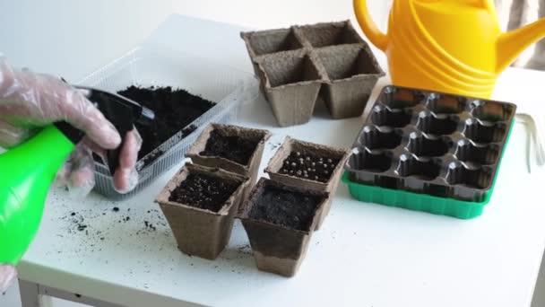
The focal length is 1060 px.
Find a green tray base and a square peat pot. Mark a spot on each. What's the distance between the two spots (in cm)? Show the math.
Green tray base: pixel (422, 199), depth ≈ 120.1 cm
Square peat pot: pixel (281, 224), depth ≈ 108.9 cm
Difference in the image plane ≈ 16.3 cm
Depth difference = 120.1 − 108.9 = 11.2 cm
Distance = √(difference in the image plane² + depth difference²) = √(16.3² + 11.2²) = 19.8 cm
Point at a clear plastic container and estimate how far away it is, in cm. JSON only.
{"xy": [177, 77], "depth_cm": 143.5}
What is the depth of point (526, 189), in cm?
125.1
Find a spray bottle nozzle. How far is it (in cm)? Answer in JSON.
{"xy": [115, 116], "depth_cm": 106.5}
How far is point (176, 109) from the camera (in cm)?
132.4
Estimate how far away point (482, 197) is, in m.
1.182
